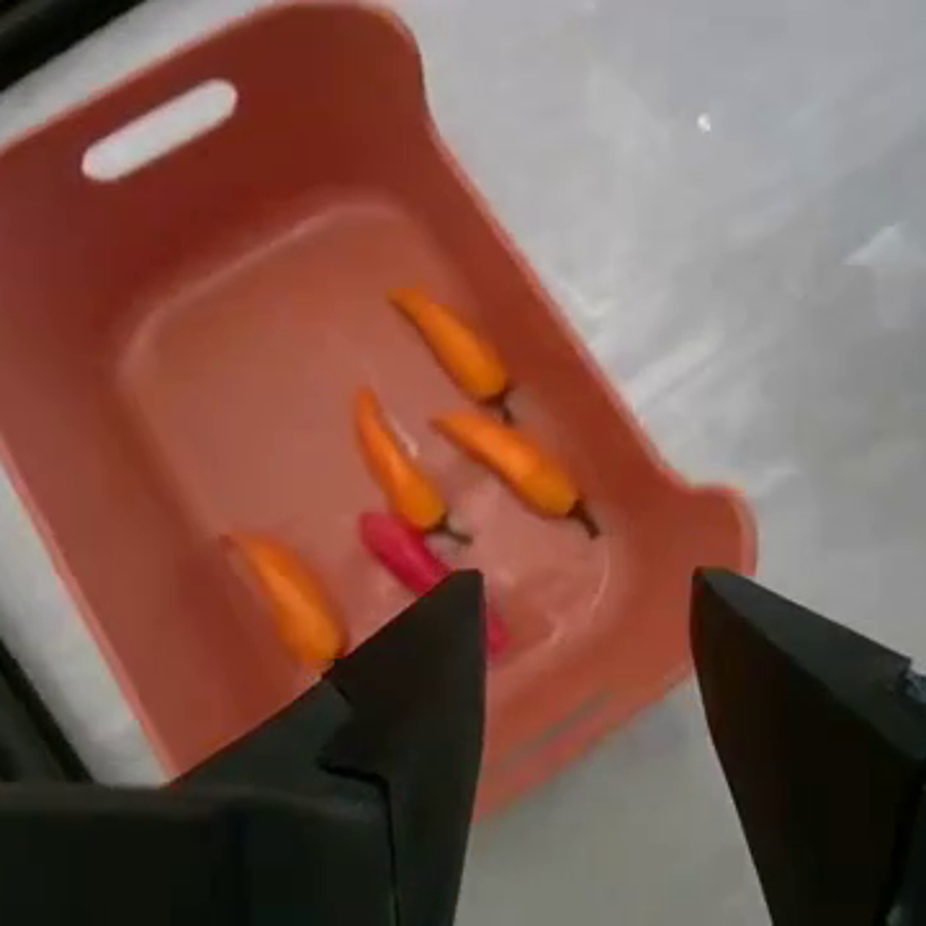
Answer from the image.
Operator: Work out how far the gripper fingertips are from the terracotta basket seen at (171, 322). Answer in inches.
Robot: ~8.9 in
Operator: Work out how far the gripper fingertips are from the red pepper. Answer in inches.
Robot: ~6.4 in
